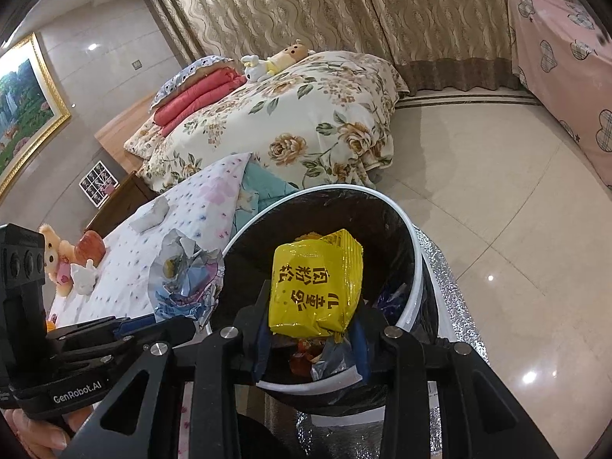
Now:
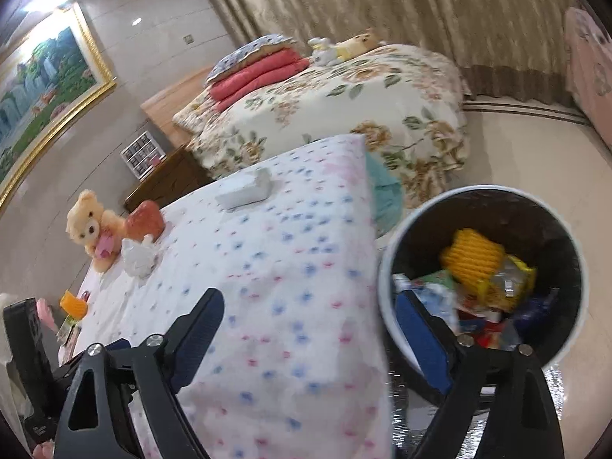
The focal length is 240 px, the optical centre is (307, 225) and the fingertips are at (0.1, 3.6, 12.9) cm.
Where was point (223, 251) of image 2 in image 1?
[130, 267]
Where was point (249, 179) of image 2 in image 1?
[149, 207]
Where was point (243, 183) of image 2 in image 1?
[145, 210]
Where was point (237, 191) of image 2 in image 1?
[140, 218]
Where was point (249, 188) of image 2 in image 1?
[148, 214]
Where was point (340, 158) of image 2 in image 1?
[213, 181]
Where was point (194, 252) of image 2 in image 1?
[117, 270]
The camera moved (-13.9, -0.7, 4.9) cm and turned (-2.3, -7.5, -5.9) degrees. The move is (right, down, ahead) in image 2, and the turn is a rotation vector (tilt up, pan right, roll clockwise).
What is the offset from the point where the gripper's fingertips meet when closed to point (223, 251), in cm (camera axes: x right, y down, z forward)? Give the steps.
In image 1: (130, 267)
Lens distortion: too large to triangulate
Depth by eye ≈ 28.6 cm
Right of the camera ≈ -10.6 cm
Down from the camera ≈ 3.3 cm
From the fingertips = (right, down, depth) − fingertips = (-10.6, 3.3, 28.6) − (0.1, 3.6, 12.9) = (-10.7, -0.3, 15.7) cm
Would the fingertips close on that exact spot? no
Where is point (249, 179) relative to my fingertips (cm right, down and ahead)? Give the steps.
In image 1: (149, 207)
Lens distortion: too large to triangulate
Depth by eye ≈ 33.5 cm
Right of the camera ≈ -8.4 cm
Down from the camera ≈ -6.7 cm
From the fingertips = (right, down, depth) − fingertips = (-8.4, -6.7, 33.5) − (0.1, 3.6, 12.9) = (-8.5, -10.3, 20.6) cm
Would the fingertips close on that exact spot? no
